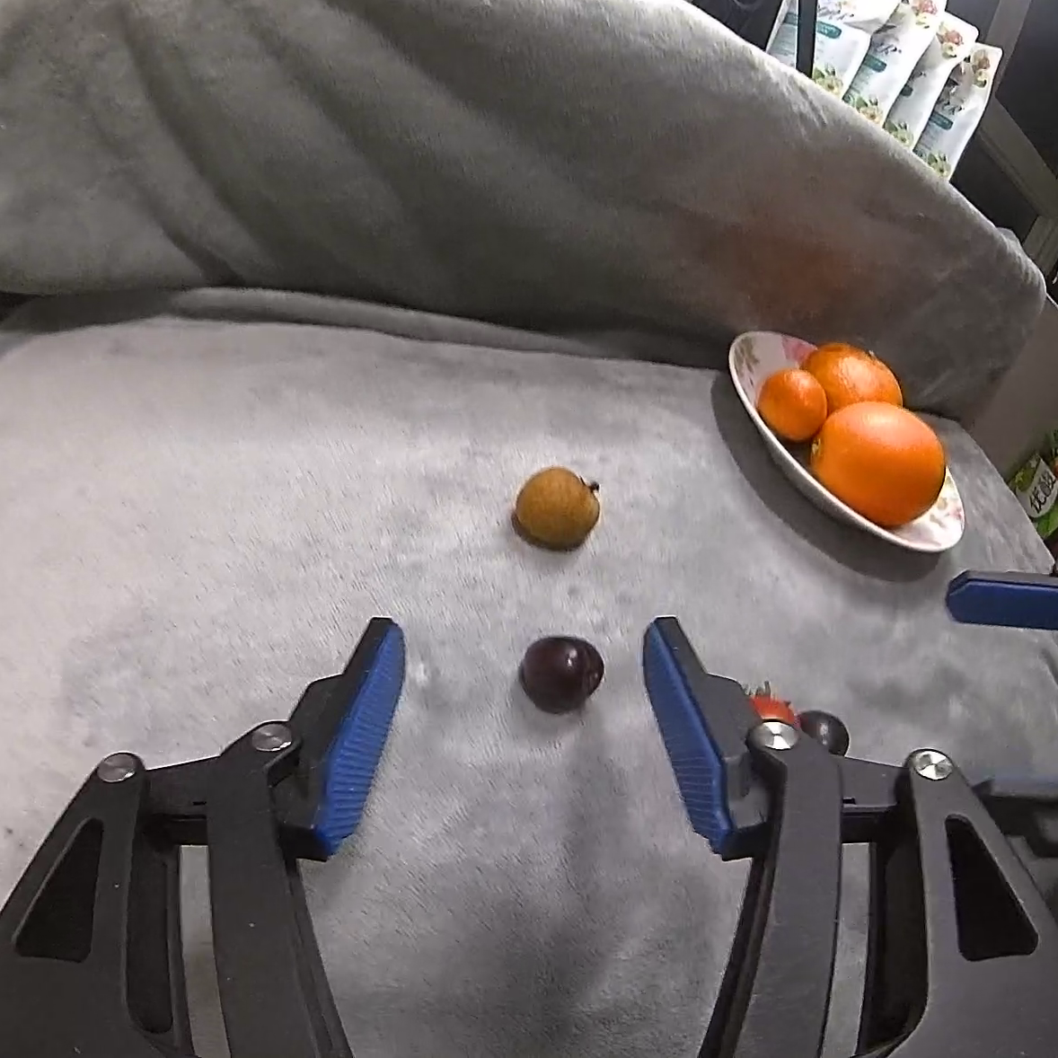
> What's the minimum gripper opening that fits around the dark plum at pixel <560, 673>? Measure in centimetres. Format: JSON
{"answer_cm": 2.3}
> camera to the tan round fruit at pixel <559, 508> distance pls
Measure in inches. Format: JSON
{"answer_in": 7.3}
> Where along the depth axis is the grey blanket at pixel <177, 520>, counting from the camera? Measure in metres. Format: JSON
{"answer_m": 0.157}
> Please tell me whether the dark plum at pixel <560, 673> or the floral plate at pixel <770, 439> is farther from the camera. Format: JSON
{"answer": "floral plate"}
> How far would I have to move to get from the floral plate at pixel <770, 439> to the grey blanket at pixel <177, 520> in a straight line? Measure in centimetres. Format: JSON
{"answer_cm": 24.6}
